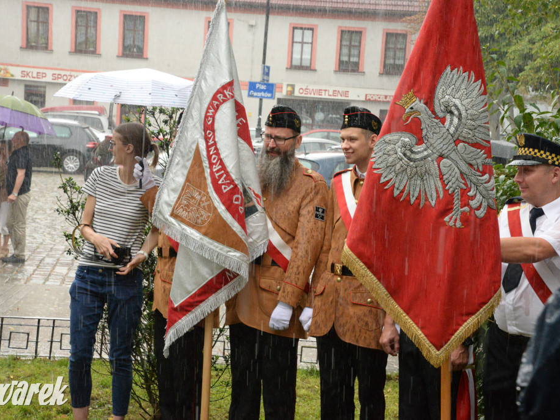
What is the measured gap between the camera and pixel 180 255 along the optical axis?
11.2 ft

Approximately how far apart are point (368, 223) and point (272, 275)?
77 cm

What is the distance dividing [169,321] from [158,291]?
1.10 ft

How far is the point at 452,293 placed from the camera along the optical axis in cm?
280

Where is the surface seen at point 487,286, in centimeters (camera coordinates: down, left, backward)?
(36, -96, -279)

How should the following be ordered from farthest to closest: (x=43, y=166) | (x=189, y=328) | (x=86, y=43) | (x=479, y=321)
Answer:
(x=86, y=43)
(x=43, y=166)
(x=189, y=328)
(x=479, y=321)

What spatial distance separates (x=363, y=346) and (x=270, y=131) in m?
1.36

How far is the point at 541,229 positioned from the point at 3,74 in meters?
29.3

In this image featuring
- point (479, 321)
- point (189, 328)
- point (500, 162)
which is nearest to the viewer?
point (479, 321)

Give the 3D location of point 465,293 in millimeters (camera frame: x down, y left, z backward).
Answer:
(388, -859, -2796)

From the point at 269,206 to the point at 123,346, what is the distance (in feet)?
4.14

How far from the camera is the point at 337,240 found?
3371 millimetres

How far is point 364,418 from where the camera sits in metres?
3.30

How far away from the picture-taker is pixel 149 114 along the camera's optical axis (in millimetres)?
4416

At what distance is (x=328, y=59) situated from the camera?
29331 millimetres

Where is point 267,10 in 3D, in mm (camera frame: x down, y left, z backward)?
(-6414, 396, -19440)

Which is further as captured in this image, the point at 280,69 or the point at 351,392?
the point at 280,69

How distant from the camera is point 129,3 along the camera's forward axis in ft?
91.1

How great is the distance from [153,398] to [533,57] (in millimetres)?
17927

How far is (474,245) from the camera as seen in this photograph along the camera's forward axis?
2.79 metres

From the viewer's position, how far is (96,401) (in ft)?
14.9

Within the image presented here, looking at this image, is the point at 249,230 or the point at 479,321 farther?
the point at 249,230
